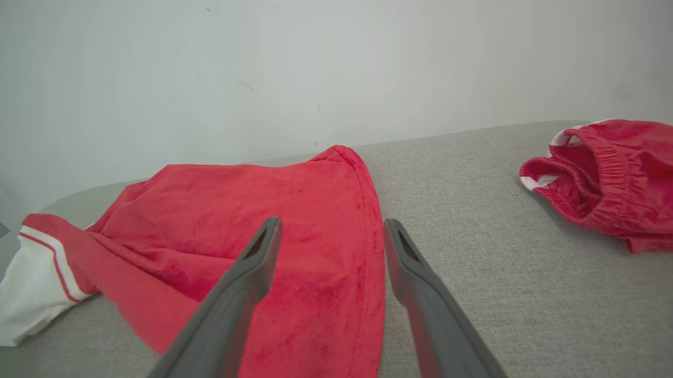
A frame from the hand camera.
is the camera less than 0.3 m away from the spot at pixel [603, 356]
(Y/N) Y
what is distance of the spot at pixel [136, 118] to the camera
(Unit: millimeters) 703 mm
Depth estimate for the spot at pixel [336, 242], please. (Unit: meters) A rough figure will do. 0.23 m
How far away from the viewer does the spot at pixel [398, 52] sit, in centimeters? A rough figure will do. 56 cm
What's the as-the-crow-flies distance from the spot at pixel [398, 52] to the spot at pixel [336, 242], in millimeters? 510 mm
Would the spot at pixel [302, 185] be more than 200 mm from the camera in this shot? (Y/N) Y
